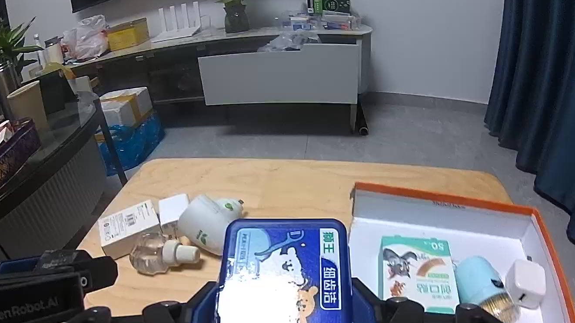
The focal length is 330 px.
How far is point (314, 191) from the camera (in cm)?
41.5
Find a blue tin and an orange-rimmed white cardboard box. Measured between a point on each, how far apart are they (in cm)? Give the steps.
Blue tin: pixel (284, 292), depth ≈ 12.0 cm
Orange-rimmed white cardboard box: pixel (504, 233), depth ≈ 31.5 cm
Difference across the image ≈ 26.1 cm
Depth difference = 31.5 − 12.0 = 19.5 cm
Total distance = √(difference across the image² + depth difference²) = √(26.1² + 19.5²) = 32.6 cm
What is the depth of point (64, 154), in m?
0.483
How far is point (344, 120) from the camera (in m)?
1.422
